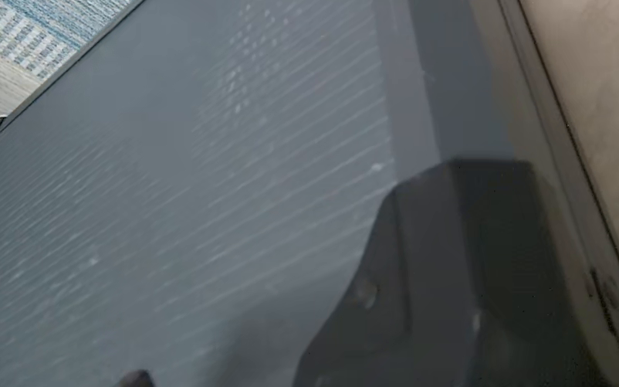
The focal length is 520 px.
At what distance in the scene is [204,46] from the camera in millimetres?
198

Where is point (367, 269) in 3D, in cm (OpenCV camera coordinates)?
(1.1, 1.2, 9.1)

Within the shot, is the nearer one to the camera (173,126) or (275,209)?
(275,209)

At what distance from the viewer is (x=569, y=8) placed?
19.7 centimetres

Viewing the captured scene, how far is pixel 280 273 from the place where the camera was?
0.410 feet

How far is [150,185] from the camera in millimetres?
184

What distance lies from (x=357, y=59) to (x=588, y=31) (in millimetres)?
118

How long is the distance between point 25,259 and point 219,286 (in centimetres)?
12.7

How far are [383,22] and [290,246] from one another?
0.056 metres

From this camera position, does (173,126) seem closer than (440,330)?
No

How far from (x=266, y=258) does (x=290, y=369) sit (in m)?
0.026

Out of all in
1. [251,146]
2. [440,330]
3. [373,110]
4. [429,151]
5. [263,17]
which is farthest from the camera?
[263,17]

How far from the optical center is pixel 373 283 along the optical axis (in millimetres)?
88

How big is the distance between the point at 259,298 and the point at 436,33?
69 millimetres

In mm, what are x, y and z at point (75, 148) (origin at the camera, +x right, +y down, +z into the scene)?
(-96, -20, 243)

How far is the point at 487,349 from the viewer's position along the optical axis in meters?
0.069

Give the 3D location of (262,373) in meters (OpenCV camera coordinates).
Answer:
(-0.008, 0.034, 0.119)

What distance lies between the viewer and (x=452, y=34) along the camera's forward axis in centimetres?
11.3

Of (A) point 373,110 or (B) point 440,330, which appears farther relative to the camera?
(A) point 373,110

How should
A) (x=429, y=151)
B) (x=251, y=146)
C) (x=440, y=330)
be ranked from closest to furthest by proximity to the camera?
1. (x=440, y=330)
2. (x=429, y=151)
3. (x=251, y=146)

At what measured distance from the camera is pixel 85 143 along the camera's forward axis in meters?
0.238

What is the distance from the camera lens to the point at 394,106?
11.3cm

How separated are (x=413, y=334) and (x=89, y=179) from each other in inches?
6.86
